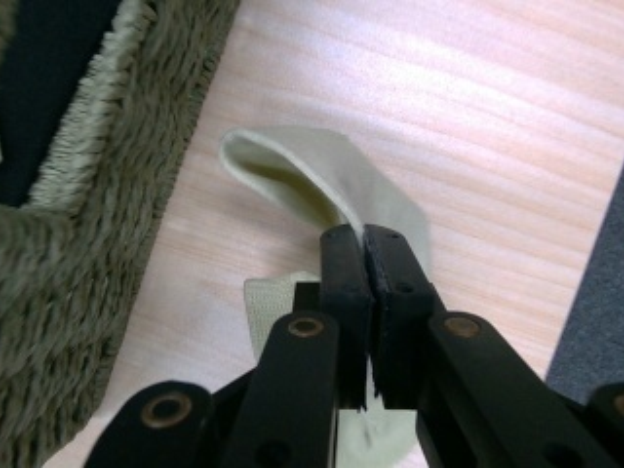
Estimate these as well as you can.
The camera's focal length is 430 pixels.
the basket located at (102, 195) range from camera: 11.7 cm.
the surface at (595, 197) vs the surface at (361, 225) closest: The surface at (361, 225).
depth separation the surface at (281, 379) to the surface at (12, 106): 10.4 cm.
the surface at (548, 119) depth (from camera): 16.4 cm.
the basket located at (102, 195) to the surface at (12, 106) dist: 8.5 cm.
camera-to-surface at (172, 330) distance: 17.4 cm.
